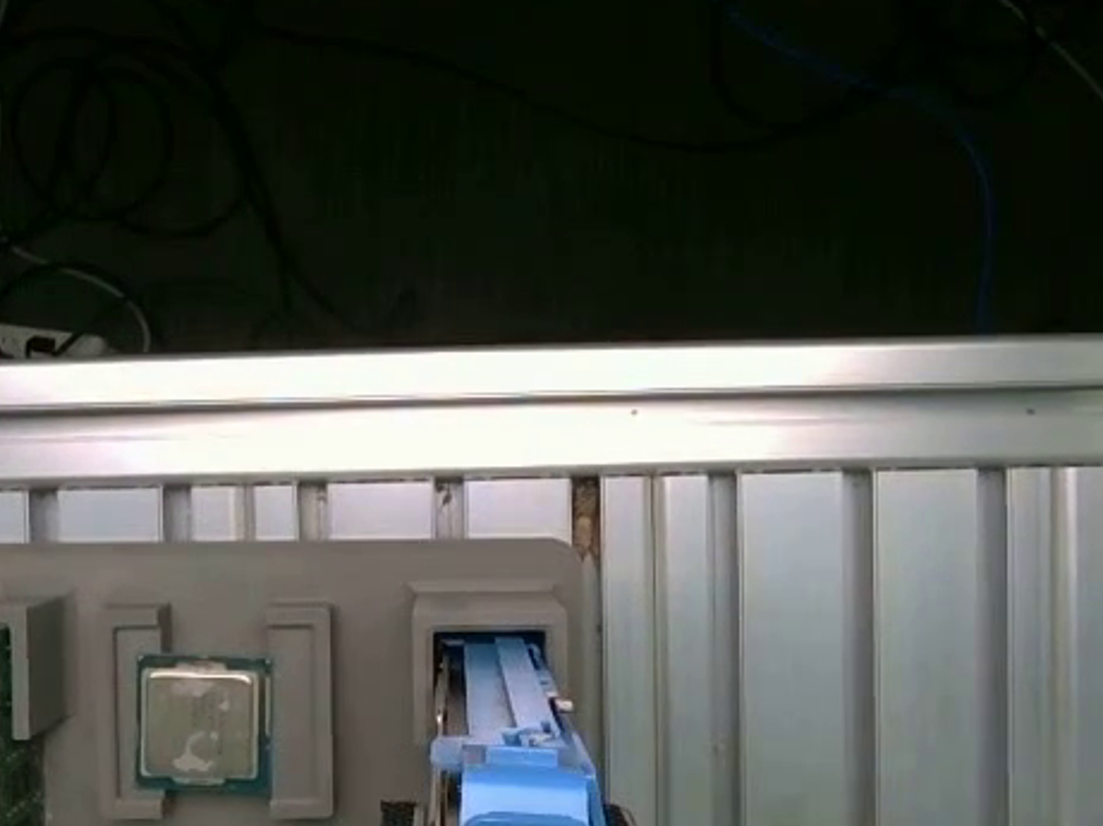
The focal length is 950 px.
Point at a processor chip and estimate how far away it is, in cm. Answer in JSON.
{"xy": [204, 707], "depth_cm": 26.0}
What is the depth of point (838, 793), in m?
0.28
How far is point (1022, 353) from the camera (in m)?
0.27
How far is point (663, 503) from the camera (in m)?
0.28
